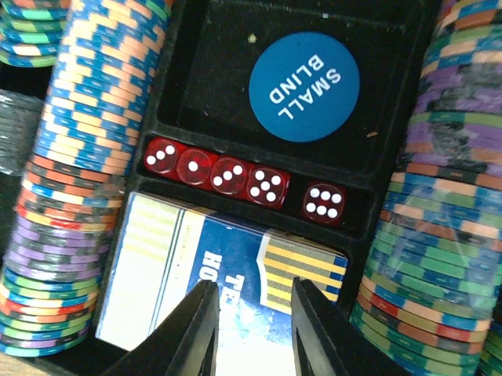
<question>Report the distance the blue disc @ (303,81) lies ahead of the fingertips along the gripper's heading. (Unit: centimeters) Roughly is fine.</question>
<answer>Still 7 cm.</answer>
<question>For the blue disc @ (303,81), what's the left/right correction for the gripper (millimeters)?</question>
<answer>Roughly 21 mm right.</answer>
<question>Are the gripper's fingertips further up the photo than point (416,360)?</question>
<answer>Yes.</answer>
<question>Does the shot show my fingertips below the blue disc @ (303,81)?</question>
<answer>Yes.</answer>
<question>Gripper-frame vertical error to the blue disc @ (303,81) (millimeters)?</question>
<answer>It's 57 mm up in the gripper's frame.</answer>
